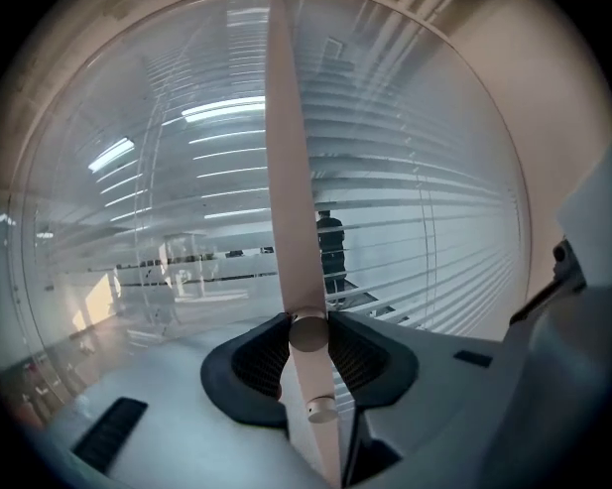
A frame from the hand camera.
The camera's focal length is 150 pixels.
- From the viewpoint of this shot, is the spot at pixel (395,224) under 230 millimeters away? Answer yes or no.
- Yes.
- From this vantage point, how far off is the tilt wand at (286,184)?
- Roughly 103 millimeters.
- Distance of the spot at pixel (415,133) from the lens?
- Roughly 157 millimeters.
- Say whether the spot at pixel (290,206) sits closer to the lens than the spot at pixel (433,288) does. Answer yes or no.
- Yes.
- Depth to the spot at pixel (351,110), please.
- Roughly 140 millimeters.
